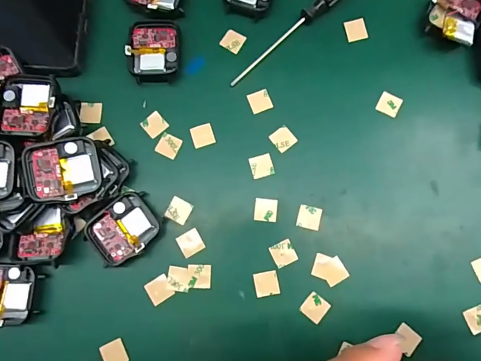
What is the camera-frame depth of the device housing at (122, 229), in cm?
23.6
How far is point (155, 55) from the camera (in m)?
0.253
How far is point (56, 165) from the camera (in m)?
0.216
